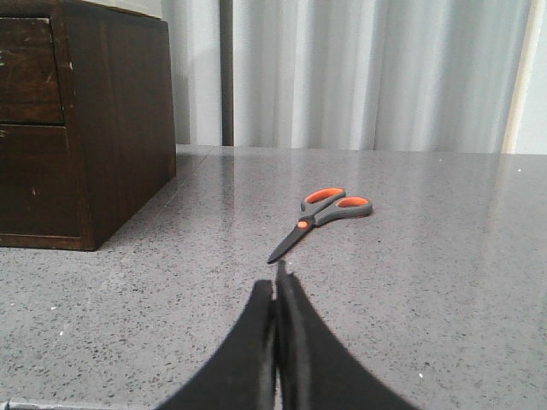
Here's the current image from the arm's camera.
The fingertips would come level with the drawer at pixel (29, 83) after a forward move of 9.6 inches.
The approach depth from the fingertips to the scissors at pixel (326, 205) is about 14.2 inches.
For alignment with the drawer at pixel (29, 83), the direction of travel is left.
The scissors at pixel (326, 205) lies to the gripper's right.
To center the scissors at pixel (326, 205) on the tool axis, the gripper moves 2.3 inches to the right and 4.5 inches down.
